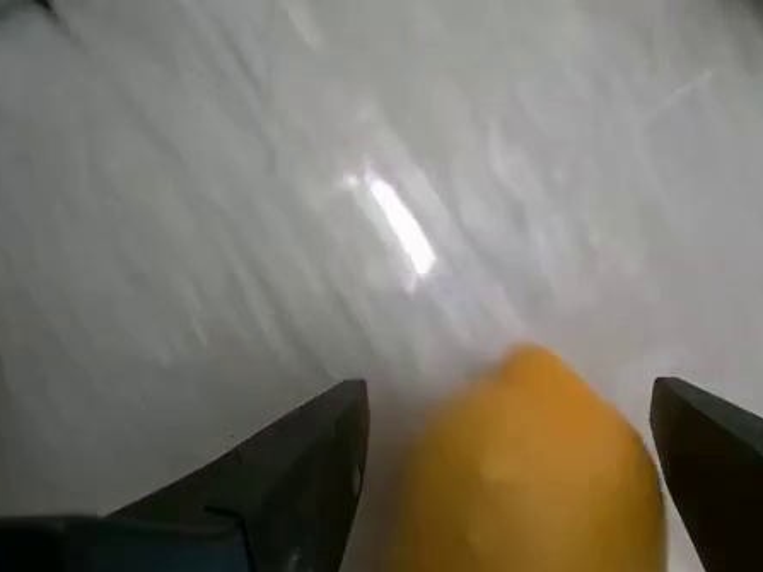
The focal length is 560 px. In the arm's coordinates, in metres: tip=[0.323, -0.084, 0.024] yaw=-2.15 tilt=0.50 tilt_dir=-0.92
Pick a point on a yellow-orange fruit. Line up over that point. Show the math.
Yellow-orange fruit: at (524, 487)
Where the gripper would land: (508, 404)
Error right in the image ≈ -0.001 m
Error up in the image ≈ -0.014 m
Image right, in the arm's axes = (cos(yaw), sin(yaw)) = (cos(-2.15), sin(-2.15)) = (-0.547, -0.837)
Image up, in the arm's axes = (-sin(yaw), cos(yaw)) = (0.837, -0.547)
Move = error right · image right + error up · image up = -0.001 · (-0.547, -0.837) + (-0.014) · (0.837, -0.547) = (-0.011, 0.008) m
Goal = tip + move = (0.323, -0.084) + (-0.011, 0.008) = (0.312, -0.076) m
Length of the move = √((-0.011)² + 0.008²) = 0.014 m
Lined up to begin with (within 0.02 m)? 0.014 < 0.02, so yes
